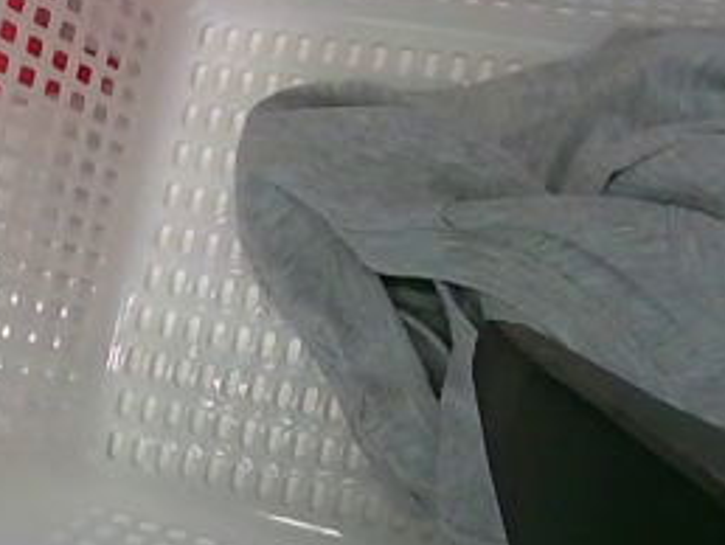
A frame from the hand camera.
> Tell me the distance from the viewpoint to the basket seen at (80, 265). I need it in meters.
0.380 meters
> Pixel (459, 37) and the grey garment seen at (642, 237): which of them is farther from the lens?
Pixel (459, 37)
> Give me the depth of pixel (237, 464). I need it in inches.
15.2 inches
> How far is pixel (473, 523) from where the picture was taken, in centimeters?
32.2 centimeters
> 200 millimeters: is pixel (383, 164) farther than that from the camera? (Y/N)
Y
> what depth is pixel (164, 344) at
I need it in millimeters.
396 millimeters
